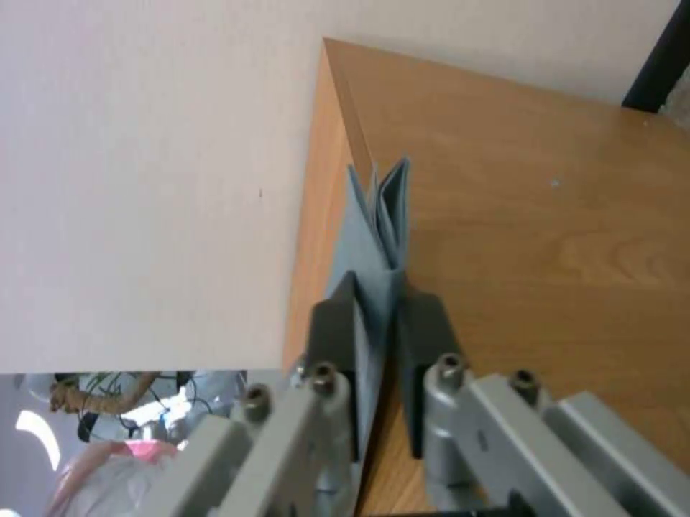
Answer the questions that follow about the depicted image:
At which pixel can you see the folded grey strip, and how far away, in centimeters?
(378, 222), 13.7 centimeters

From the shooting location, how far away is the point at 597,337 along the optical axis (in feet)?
0.513

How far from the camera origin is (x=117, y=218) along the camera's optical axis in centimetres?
39.1

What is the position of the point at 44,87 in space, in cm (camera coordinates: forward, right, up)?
(31.1, -26.8, 11.7)

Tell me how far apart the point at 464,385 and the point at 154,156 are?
1.219 ft

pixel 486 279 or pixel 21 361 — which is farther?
pixel 21 361

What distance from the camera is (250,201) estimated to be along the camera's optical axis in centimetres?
41.2

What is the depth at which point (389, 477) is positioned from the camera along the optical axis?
0.134 meters

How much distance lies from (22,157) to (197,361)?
29.7 cm

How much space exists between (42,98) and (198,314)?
0.254 m

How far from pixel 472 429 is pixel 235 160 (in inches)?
13.96

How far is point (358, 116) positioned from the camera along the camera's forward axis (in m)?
0.240

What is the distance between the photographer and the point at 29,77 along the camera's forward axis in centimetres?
30.4

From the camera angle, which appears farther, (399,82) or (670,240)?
(399,82)

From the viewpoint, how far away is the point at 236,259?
0.454m

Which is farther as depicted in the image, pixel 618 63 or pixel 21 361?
pixel 21 361

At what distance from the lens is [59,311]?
0.443m

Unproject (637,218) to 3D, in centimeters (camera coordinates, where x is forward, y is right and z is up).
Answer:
(23.1, 19.5, 2.2)
